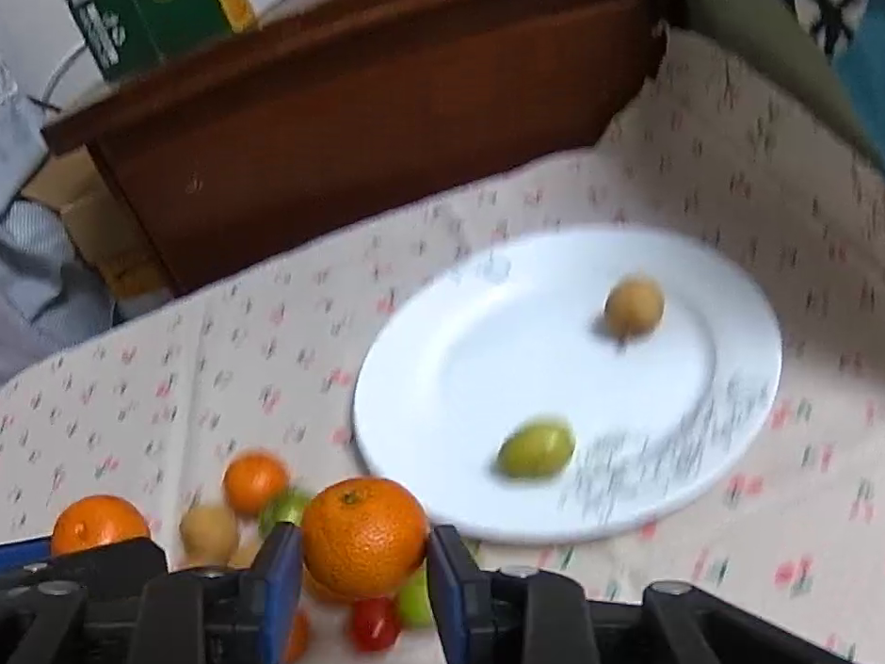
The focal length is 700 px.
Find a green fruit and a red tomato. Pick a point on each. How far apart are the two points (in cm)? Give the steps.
Green fruit: at (535, 454), depth ≈ 27.2 cm
Red tomato: at (372, 623), depth ≈ 24.9 cm
Difference in the image plane ≈ 8.9 cm
Depth difference = 27.2 - 24.9 = 2.3 cm
Total distance = √(difference in the image plane² + depth difference²) = √(8.9² + 2.3²) = 9.2 cm
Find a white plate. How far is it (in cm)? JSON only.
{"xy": [503, 343], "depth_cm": 35.4}
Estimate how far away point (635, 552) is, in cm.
24.3
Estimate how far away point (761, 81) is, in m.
0.304
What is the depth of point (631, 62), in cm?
43.5
